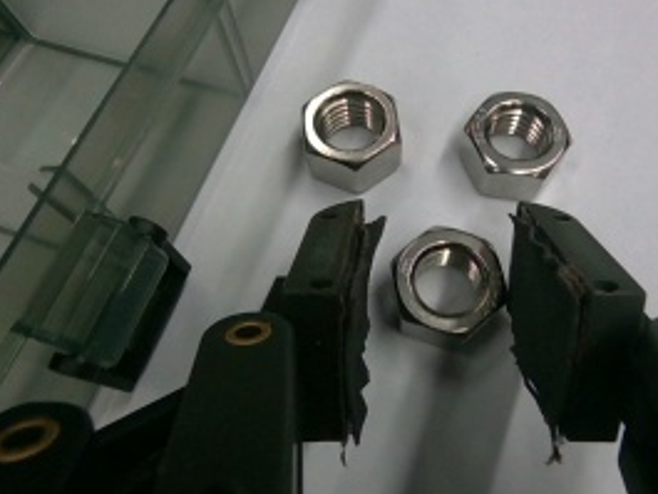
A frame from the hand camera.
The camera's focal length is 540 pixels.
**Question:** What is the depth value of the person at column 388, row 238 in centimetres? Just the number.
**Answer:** not in this picture

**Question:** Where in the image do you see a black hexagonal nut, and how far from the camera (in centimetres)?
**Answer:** not found

**Question:** Where in the image can you see a steel hex nut?
**Answer:** column 450, row 286

